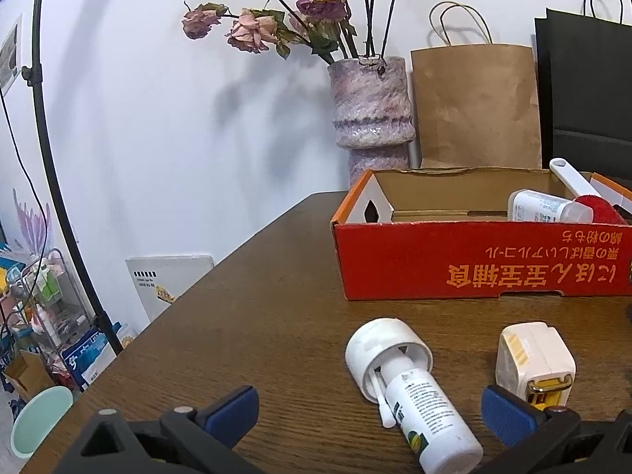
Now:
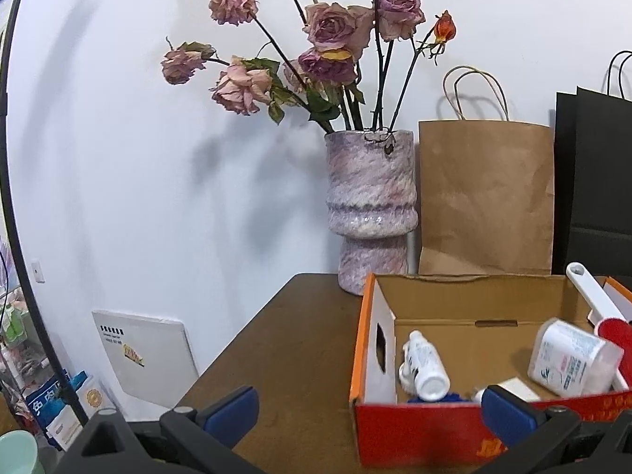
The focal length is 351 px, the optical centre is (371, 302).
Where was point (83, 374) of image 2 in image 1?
[117, 324]
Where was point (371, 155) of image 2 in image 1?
[366, 77]
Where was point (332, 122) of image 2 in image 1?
[332, 54]
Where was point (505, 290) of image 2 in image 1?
[492, 182]
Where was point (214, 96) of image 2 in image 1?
[229, 40]
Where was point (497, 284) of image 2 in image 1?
[484, 176]
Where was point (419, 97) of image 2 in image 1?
[409, 31]
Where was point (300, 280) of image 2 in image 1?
[314, 198]
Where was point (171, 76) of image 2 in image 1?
[191, 32]
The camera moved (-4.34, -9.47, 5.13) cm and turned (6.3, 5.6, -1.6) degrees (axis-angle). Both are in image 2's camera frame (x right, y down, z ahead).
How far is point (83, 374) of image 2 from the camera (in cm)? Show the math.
In image 1: (117, 324)
Lens distortion: too large to triangulate
Depth by eye ≈ 99.7 cm
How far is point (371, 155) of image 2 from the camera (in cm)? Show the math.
In image 1: (366, 77)
Lens distortion: too large to triangulate
Depth by eye ≈ 42.0 cm
